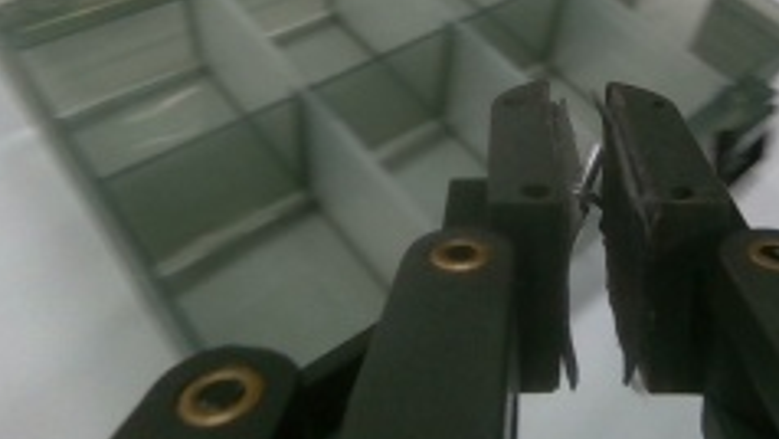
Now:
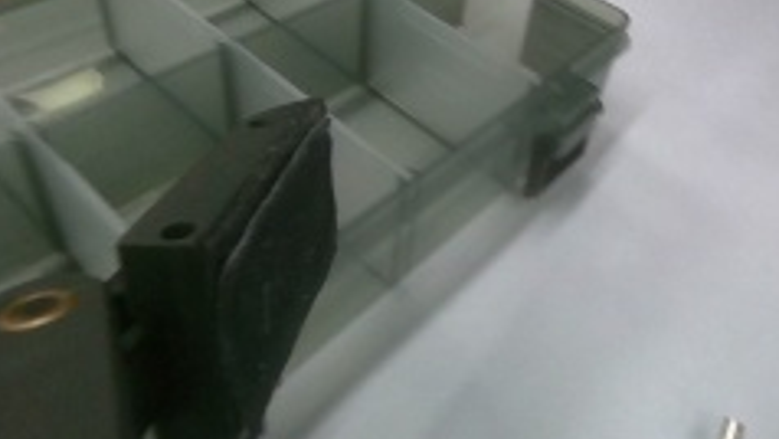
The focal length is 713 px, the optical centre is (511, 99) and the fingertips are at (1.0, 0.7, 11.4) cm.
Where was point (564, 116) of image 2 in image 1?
[745, 116]
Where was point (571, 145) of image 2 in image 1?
[748, 143]
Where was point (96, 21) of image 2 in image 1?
out of view
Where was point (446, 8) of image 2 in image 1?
out of view
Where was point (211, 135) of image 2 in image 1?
[418, 99]
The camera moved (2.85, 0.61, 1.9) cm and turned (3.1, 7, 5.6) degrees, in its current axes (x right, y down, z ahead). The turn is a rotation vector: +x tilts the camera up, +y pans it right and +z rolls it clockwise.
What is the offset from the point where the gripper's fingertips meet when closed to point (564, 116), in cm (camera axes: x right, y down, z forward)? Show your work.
In image 1: (745, 116)
Lens distortion: small
Corrected for the turn = (745, 116) rotated by (-3.1, -7, -5.6) degrees = (655, 135)
Parallax in x = 655 - 564 = 91 px
Pixels from centre = 655 - 511 = 144 px
Depth = (focal length * move right - pixels from centre * move ahead) / parallax = (713 * 2.85 - 144 * 1.9) / 91 = (2032.05 - 273.6) / 91 = 1758.45 / 91 = 19.3 cm
Right of the camera = (x - centre x) * depth / focal length = (564 - 511) * 19.3 / 713 = 1.4 cm
Down from the camera = (y - centre y) * depth / focal length = (116 - 99) * 19.3 / 713 = 0.5 cm
From the fingertips = (right, down, depth) - fingertips = (1.4, 0.5, 19.3) - (1.0, 0.7, 11.4) = (0.4, -0.2, 7.9) cm
Between the fingers? no
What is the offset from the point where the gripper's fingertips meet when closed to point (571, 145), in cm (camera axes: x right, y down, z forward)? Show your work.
In image 1: (748, 143)
Lens distortion: small
Corrected for the turn = (748, 143) rotated by (-3.1, -7, -5.6) degrees = (660, 161)
Parallax in x = 660 - 571 = 89 px
Pixels from centre = 660 - 511 = 149 px
Depth = (focal length * move right - pixels from centre * move ahead) / parallax = (713 * 2.85 - 149 * 1.9) / 89 = (2032.05 - 283.1) / 89 = 1748.95 / 89 = 19.7 cm
Right of the camera = (x - centre x) * depth / focal length = (571 - 511) * 19.7 / 713 = 1.7 cm
Down from the camera = (y - centre y) * depth / focal length = (145 - 99) * 19.7 / 713 = 1.3 cm
From the fingertips = (right, down, depth) - fingertips = (1.7, 1.3, 19.7) - (1.0, 0.7, 11.4) = (0.7, 0.6, 8.3) cm
Between the fingers? no
